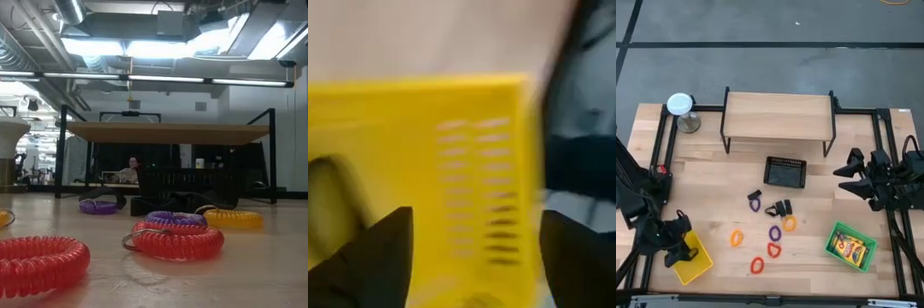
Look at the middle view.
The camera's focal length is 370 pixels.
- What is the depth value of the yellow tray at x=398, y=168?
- Maybe 181 mm.
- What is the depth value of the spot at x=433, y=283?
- Maybe 191 mm.
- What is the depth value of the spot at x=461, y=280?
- Maybe 193 mm.
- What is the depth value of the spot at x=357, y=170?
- Maybe 166 mm.
